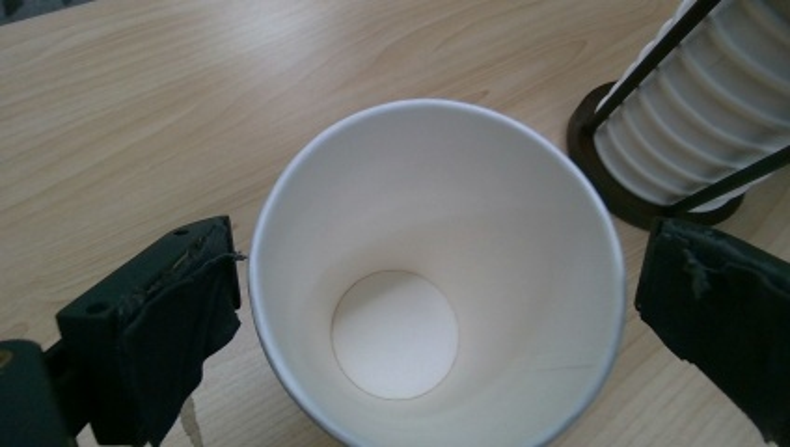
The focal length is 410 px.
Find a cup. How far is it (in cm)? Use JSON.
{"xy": [436, 272], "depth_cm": 18.1}
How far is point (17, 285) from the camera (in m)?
0.182
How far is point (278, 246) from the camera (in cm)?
9.0
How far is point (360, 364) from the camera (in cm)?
18.0
